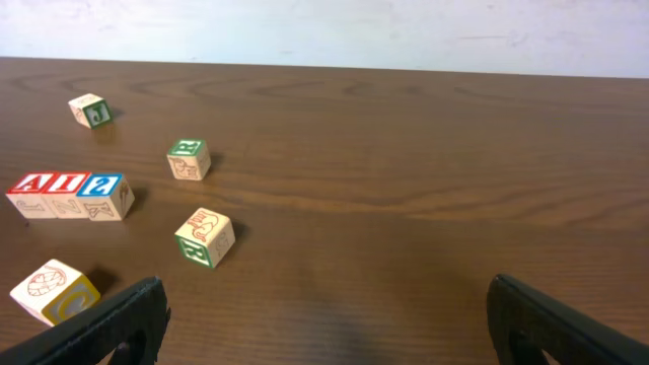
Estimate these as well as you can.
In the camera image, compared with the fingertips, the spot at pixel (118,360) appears lower.
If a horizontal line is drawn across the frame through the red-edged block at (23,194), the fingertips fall below it.
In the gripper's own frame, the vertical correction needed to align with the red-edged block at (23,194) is 5.3 cm down.
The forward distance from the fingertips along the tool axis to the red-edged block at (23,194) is 17.2 cm.
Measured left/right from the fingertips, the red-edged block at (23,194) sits 25.2 cm left.
